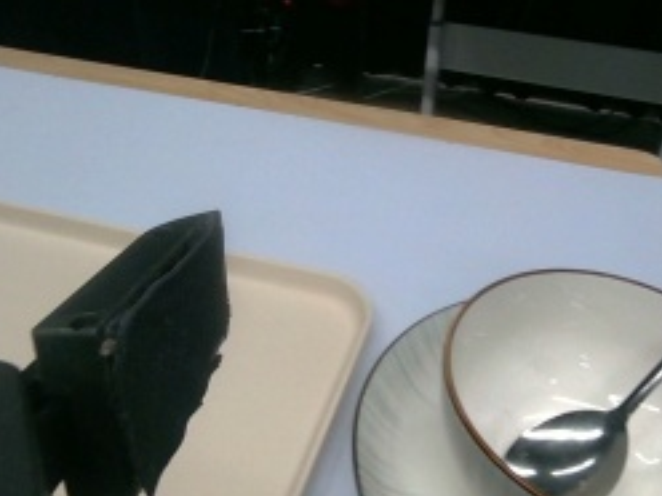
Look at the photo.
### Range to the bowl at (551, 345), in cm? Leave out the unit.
23.5

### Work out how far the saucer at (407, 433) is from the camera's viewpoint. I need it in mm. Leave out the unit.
232

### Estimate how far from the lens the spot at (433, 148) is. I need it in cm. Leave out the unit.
49.2

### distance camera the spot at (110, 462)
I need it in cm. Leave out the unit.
7.0

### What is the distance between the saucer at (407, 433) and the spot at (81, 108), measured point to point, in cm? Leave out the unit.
44.6

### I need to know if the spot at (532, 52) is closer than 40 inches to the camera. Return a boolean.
False

